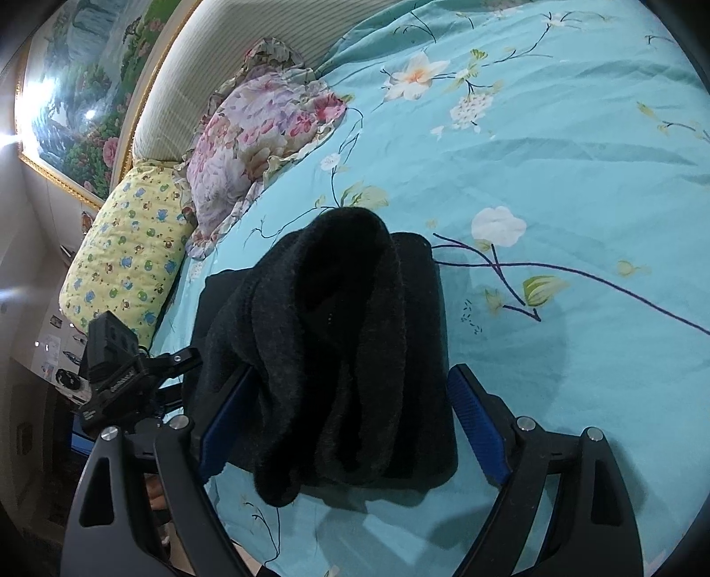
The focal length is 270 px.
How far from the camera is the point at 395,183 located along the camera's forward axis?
210 mm

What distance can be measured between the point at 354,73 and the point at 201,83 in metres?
0.342

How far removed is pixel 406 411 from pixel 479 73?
29.6 cm

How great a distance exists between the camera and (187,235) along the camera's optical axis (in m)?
0.591

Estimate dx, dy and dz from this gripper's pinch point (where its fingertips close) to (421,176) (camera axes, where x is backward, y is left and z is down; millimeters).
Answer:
(-63, -52, -126)

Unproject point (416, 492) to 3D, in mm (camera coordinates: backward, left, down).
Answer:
(-101, -30, 95)

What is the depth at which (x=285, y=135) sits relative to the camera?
389 millimetres

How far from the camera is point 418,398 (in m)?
0.107

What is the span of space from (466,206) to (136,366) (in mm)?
267

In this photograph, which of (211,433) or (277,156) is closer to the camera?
(211,433)

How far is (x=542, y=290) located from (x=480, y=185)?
3.20 inches

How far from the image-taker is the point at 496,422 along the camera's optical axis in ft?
0.233

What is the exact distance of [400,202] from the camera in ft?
0.646

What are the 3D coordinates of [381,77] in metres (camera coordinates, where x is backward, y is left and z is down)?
(-0.317, -0.045, -0.325)

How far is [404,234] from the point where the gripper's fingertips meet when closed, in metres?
0.075

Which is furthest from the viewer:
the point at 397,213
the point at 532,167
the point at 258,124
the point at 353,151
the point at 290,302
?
the point at 258,124

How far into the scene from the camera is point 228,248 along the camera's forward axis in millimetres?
444

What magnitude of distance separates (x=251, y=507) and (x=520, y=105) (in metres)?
0.390

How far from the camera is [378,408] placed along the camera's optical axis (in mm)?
97

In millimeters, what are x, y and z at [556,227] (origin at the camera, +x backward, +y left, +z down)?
(-100, -96, -31)

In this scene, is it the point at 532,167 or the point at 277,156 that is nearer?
the point at 532,167

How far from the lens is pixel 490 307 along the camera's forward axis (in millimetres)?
117

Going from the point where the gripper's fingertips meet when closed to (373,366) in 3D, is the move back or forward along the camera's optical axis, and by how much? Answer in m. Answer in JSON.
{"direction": "back", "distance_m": 0.028}

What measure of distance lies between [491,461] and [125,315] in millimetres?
702

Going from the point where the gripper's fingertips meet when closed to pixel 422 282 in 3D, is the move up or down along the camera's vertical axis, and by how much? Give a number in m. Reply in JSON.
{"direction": "up", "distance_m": 0.042}

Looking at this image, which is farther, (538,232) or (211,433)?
(538,232)

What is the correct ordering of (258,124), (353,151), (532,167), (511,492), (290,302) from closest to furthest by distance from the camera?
1. (511,492)
2. (290,302)
3. (532,167)
4. (353,151)
5. (258,124)
